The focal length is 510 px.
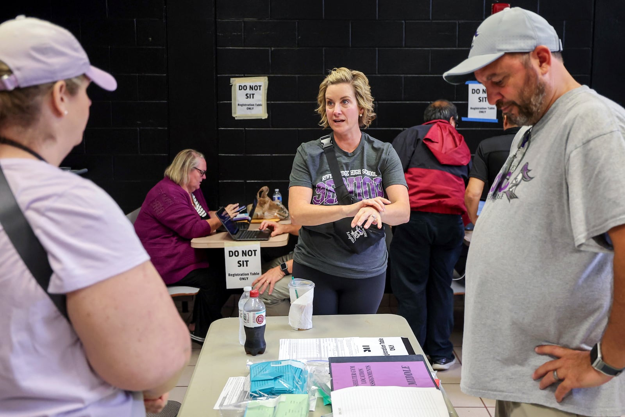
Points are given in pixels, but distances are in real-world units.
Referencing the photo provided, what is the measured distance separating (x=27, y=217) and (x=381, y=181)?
1.69 meters

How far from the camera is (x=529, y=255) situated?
1.15m

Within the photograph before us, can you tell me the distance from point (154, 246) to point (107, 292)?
294 cm

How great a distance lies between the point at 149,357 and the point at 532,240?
33.1 inches

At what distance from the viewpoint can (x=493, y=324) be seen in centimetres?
121

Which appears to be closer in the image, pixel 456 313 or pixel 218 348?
pixel 218 348

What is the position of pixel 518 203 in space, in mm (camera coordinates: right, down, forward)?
(477, -11, 1175)

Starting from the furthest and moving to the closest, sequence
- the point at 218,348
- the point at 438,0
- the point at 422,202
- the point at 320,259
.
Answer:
the point at 438,0 > the point at 422,202 > the point at 320,259 > the point at 218,348

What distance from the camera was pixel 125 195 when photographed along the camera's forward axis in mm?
4520

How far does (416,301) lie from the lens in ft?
11.3

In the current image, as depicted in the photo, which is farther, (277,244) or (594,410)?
(277,244)

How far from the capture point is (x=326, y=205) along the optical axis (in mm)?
2211

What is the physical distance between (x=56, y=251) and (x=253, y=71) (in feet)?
12.7

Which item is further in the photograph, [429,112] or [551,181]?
[429,112]

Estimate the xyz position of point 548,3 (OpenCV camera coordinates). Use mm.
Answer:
(2032, -1764, 4371)

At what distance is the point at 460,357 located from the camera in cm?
364

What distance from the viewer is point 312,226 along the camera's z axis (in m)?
2.20

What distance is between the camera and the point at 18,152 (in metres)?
0.81

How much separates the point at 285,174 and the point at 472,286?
333 centimetres

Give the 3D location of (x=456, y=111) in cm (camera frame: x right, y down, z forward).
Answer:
(104, -70, 370)

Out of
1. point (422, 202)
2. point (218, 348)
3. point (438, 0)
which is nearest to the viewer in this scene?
point (218, 348)

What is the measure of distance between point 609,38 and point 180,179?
3.82 metres

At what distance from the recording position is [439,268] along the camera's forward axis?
344cm
